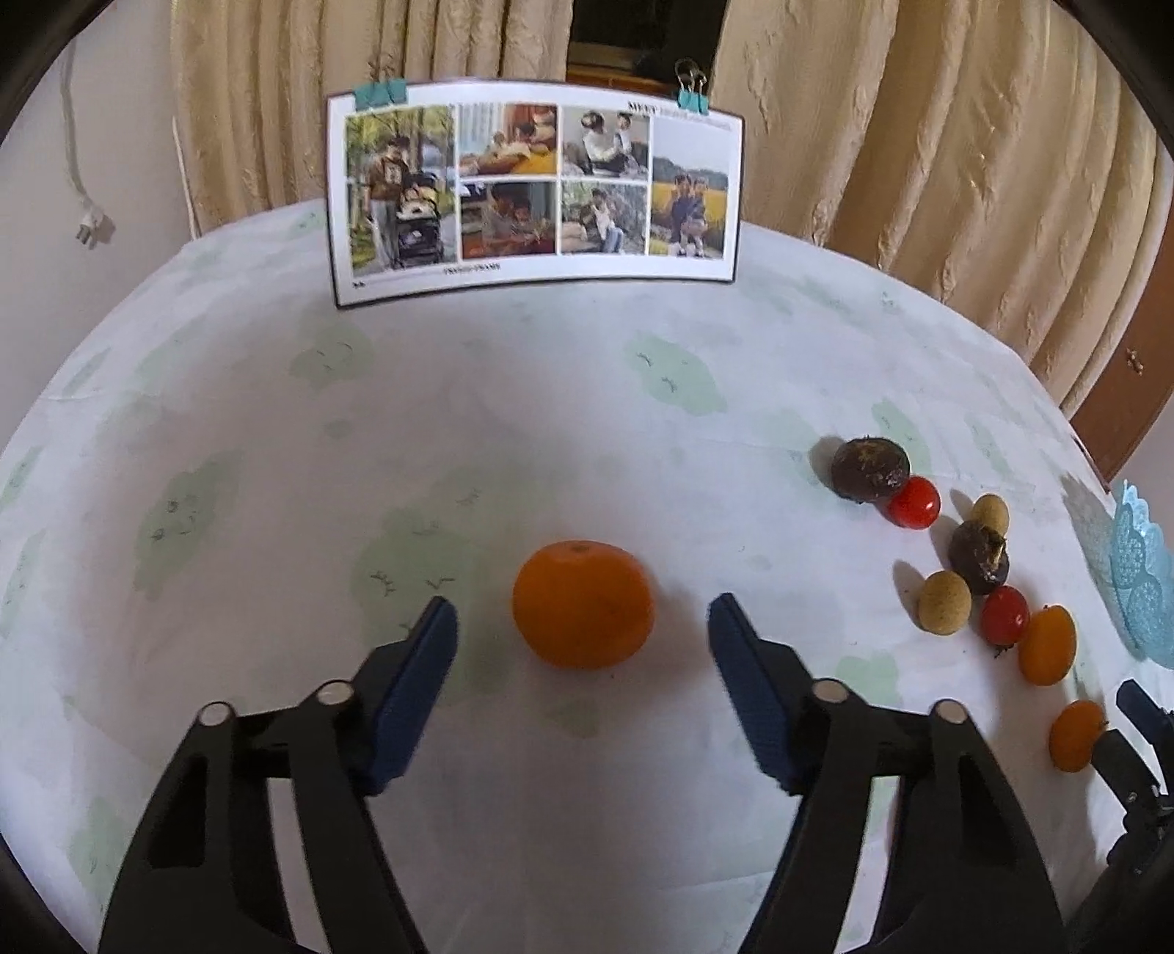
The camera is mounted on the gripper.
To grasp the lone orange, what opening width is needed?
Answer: Around 3.8cm, I'd say.
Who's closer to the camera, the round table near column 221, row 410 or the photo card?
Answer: The nearer one is the round table.
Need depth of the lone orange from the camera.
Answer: Looks like 11.0cm.
